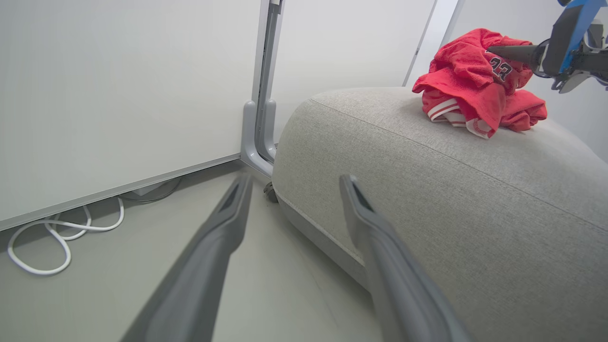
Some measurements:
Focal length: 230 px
The grey seat at (451, 190) has a depth from the camera of 0.28 meters.
The grey post at (261, 118) has a depth from the camera of 0.72 meters.
The spot at pixel (63, 44) has a depth from the camera of 0.33 meters.
The spot at pixel (244, 111) has a depth from the camera of 0.65 meters.
The spot at pixel (500, 307) has a depth from the camera of 0.25 meters.
The spot at pixel (388, 153) has a depth from the camera of 0.33 meters.
Going straight from the grey seat at (451, 190) to the grey post at (261, 118) covers 0.57 meters.
From the look of it, the spot at pixel (132, 303) is 0.37 meters from the camera.
